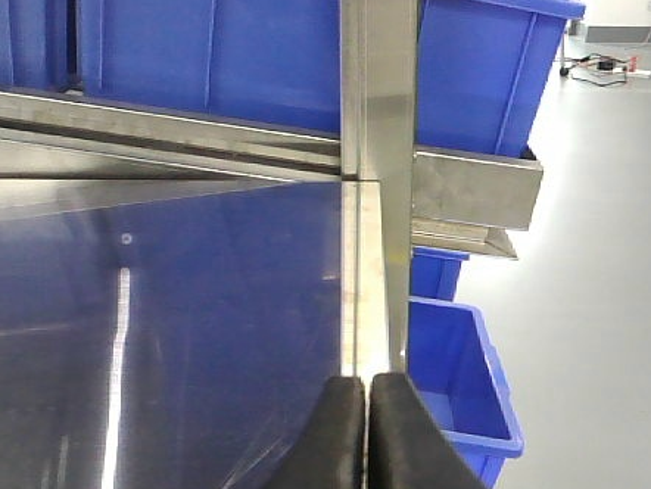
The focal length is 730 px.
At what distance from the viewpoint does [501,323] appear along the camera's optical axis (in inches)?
74.72

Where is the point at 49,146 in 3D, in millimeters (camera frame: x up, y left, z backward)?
(86, 243, -662)

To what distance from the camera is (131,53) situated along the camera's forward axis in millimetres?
707

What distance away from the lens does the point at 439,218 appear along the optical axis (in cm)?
72.2

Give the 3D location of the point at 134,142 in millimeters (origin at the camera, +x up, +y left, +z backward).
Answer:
(96, 178, -695)

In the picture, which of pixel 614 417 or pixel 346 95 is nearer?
pixel 346 95

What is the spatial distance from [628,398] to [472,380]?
0.630 metres

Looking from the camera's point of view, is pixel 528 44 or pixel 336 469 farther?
pixel 528 44

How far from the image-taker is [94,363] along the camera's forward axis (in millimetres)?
395

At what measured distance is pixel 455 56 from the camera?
0.693 metres

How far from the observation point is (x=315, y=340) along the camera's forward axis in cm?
41.6

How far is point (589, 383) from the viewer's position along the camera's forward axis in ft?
5.419

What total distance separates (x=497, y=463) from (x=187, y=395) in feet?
2.324

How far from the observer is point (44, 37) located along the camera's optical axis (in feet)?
2.303

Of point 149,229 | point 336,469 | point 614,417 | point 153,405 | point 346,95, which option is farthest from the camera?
point 614,417

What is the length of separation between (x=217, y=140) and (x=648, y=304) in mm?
1635

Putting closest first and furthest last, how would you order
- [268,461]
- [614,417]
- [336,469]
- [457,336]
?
[336,469] < [268,461] < [457,336] < [614,417]

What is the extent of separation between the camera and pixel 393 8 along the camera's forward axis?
582 millimetres

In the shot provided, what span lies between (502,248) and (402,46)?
270mm

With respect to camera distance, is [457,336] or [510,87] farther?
[457,336]

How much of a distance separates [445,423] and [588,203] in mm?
1639

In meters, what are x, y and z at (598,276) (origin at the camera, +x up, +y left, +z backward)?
(-0.094, -0.808, -2.121)

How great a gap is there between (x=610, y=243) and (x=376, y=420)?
2386mm
